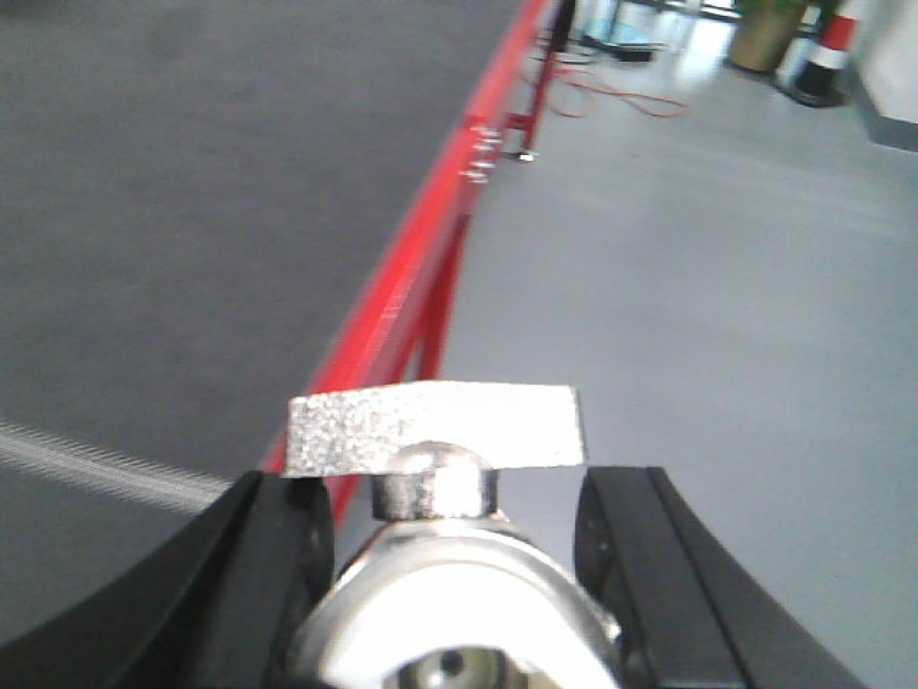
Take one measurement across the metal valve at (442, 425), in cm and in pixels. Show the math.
Actual size ≈ 4.9 cm
Edge pixels: (287, 432), (579, 420)
Apparent size = √((579 − 287)² + (432 − 420)²) = 292 px
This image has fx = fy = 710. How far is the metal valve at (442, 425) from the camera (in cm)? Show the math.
Depth = focal length × actual size ÷ apparent size = 710 × 4.9 ÷ 292 = 11.9 cm
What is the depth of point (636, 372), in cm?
165.4
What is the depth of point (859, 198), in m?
2.332
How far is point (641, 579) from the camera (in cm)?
8.7
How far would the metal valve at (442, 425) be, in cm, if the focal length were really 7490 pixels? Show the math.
Depth = focal length × actual size ÷ apparent size = 7490 × 4.9 ÷ 292 = 125.7 cm
